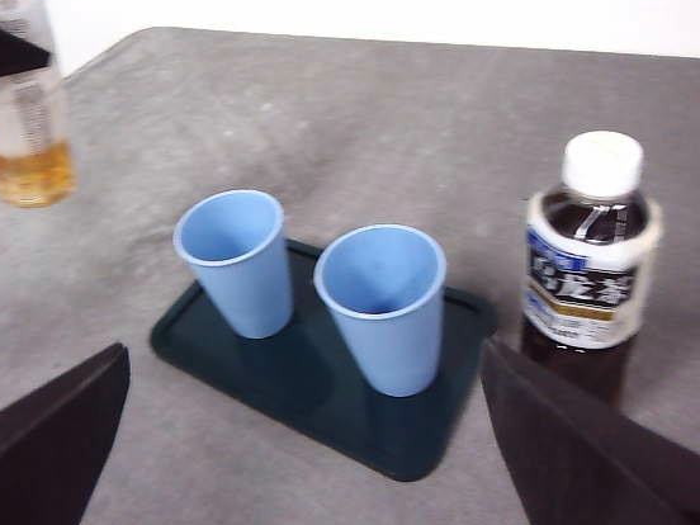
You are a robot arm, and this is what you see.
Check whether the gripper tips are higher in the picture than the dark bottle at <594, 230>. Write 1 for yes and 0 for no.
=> 0.
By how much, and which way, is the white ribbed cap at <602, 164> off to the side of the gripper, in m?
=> 0.135 m to the right.
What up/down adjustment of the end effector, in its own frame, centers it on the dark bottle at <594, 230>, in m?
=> 0.028 m down.
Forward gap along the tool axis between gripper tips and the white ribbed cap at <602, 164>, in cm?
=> 14.9 cm.
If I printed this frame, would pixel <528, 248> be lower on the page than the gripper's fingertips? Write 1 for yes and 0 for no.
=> 0.
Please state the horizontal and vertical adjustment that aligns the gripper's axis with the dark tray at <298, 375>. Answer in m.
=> 0.005 m to the left, then 0.201 m down.
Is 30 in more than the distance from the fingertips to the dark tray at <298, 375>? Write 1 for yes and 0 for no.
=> 1
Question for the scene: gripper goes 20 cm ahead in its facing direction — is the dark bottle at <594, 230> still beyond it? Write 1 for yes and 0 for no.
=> 0
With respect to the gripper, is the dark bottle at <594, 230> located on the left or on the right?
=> Right.
